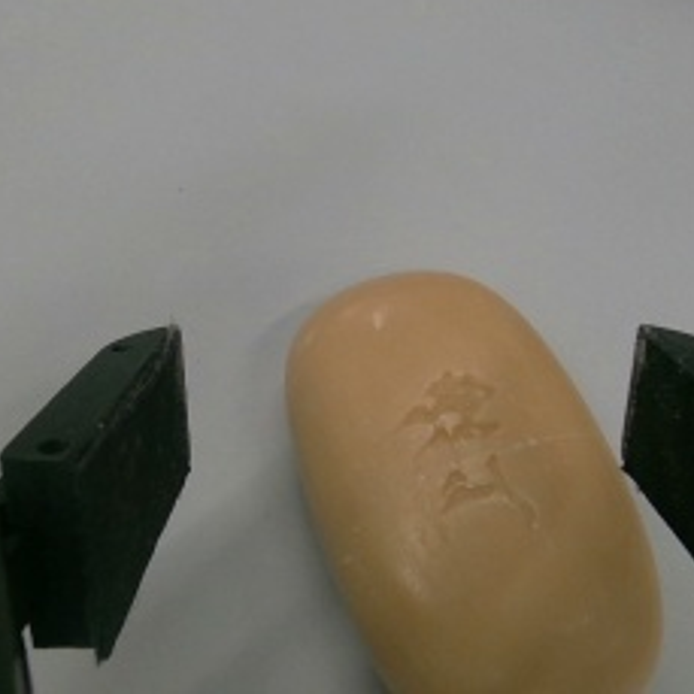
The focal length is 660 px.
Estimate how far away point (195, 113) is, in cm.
19.1
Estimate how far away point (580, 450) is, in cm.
11.9
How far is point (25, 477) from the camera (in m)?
0.066
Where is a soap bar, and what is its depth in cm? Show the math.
Position in the image: (474, 480)
Endpoints: (327, 554), (608, 447)
Span in pixels = √((608 - 327)² + (554 - 447)²) = 301 px
True span ≈ 5.5 cm
Depth = focal length × true span / span in pixels = 660 × 5.5 / 301 = 12.1 cm
